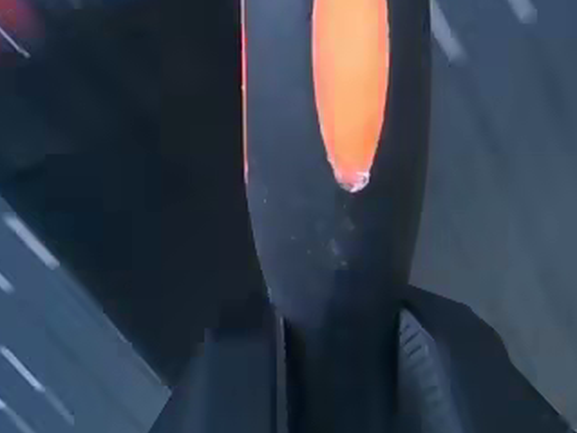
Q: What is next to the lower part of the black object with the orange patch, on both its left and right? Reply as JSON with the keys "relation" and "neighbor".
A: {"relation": "next to", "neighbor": "dark gripper fingers"}
Q: What's the z-distance of the spot at pixel 454,247 from the camera?
A: 10.3 inches
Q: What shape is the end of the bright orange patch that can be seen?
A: It narrows to a rounded tip, like the end of a long oval.
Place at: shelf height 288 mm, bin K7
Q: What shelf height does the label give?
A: 288 mm
Q: camera to the spot at pixel 386,167 distance pls
A: 3.2 inches
Q: Report the depth value at the spot at pixel 321,122.
A: 3.1 inches
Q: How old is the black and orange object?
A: The photo can't show how old it is.
Q: How far from the camera would you say the spot at 337,78 is?
A: 3.1 inches
